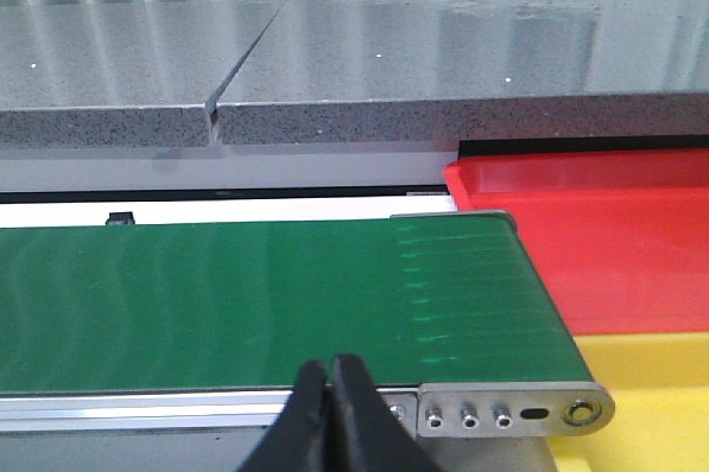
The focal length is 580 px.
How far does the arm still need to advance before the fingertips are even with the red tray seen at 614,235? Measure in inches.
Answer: Roughly 14.0 inches ahead of the tips.
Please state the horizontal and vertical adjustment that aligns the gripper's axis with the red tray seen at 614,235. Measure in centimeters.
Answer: The in-plane displacement from the gripper axis to the red tray seen at 614,235 amounts to 23.0 centimeters right and 9.0 centimeters down.
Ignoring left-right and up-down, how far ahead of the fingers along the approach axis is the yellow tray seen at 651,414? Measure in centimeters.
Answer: I'd say 16.9 centimeters.
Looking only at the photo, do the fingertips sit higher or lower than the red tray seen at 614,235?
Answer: In the photo, the fingertips appear lower than the red tray seen at 614,235.
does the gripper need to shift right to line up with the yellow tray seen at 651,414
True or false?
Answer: true
